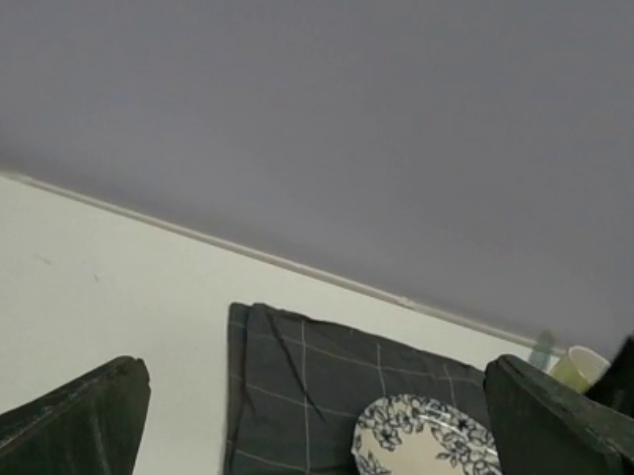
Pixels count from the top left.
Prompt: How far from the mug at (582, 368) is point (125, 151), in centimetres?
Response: 61.6 cm

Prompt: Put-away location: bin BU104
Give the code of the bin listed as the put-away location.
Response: BU104

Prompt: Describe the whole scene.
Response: A white surface meets a plain grey wall, and a dark checked cloth lies on it with a floral-patterned plate on top. A pale yellow cup is near the right edge, partly hidden. Two dark gripper fingers reach in from the lower corners.

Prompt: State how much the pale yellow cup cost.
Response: The photo doesn't show what the cup cost, so I can't tell.

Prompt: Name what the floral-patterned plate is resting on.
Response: A dark checked cloth

